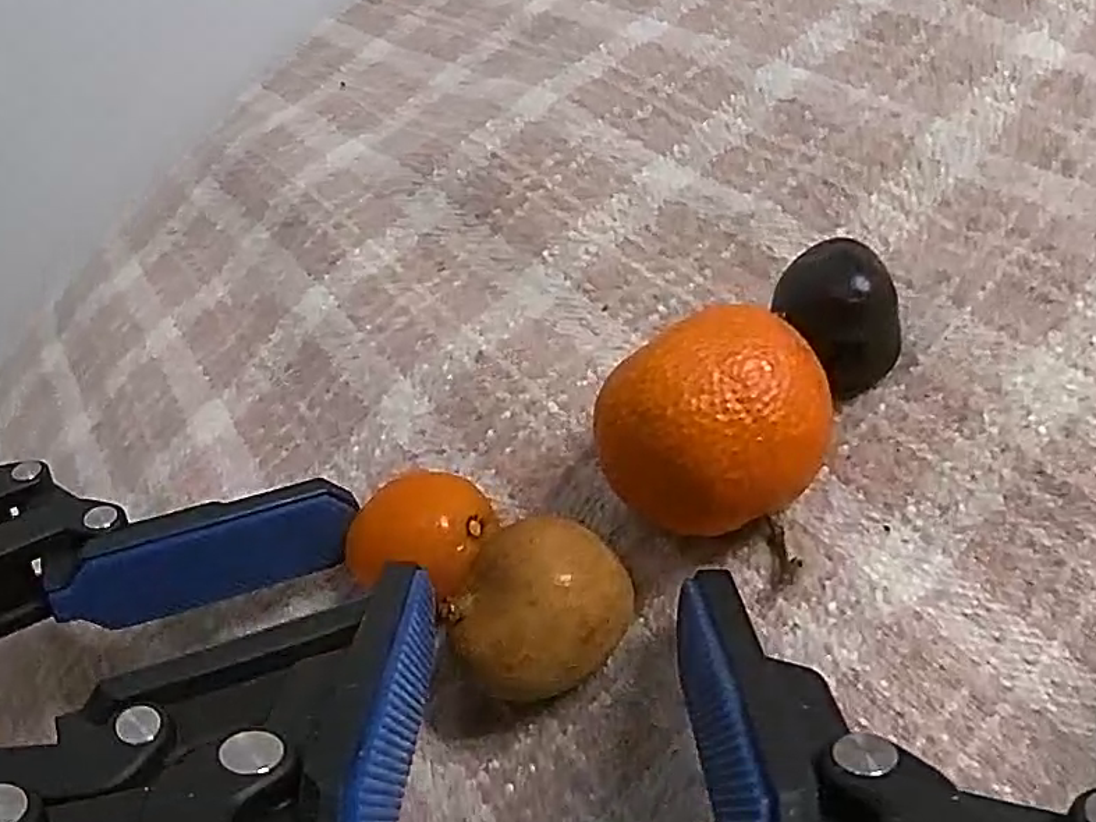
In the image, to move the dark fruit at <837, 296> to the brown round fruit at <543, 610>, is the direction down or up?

down

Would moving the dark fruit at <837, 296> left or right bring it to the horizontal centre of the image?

left

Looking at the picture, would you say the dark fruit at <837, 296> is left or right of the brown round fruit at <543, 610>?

right

